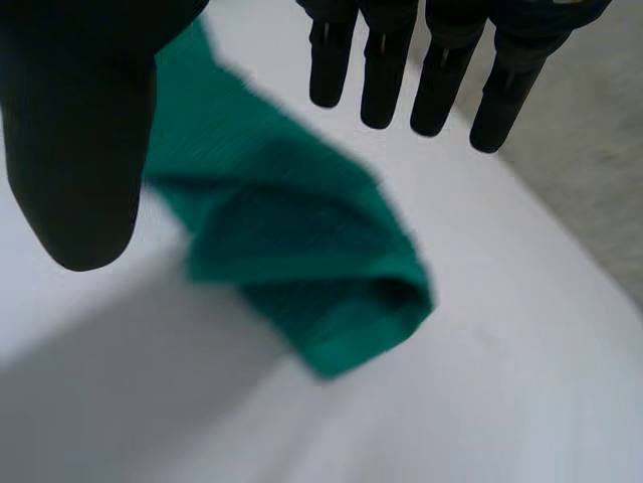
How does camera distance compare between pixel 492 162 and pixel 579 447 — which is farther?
pixel 492 162

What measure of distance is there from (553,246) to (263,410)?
0.529m

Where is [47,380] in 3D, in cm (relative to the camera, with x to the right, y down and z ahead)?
(-11.4, 6.0, 16.5)

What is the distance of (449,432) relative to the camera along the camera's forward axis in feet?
0.859

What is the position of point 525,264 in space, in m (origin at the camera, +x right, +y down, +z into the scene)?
(0.253, 0.032, 0.480)

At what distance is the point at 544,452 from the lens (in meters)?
0.304

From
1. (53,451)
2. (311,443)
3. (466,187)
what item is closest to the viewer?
(53,451)

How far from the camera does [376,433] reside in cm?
23.2

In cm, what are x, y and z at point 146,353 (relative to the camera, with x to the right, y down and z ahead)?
(-8.3, 5.5, 18.9)

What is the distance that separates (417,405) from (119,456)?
7.04 inches

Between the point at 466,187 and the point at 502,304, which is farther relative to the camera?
the point at 466,187

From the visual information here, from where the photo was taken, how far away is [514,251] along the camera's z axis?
0.484 metres

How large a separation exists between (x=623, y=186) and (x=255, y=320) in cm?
59.5

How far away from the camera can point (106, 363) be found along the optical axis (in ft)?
0.588

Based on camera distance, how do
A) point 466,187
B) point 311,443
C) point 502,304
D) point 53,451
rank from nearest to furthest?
1. point 53,451
2. point 311,443
3. point 502,304
4. point 466,187

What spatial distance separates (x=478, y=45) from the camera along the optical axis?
595mm

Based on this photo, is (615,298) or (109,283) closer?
(109,283)

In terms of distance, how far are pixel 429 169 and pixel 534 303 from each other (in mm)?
194

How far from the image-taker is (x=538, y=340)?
39.3 cm

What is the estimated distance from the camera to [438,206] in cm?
43.8

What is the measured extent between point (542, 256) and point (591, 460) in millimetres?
263

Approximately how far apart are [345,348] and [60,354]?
0.149m

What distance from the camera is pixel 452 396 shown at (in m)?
0.282
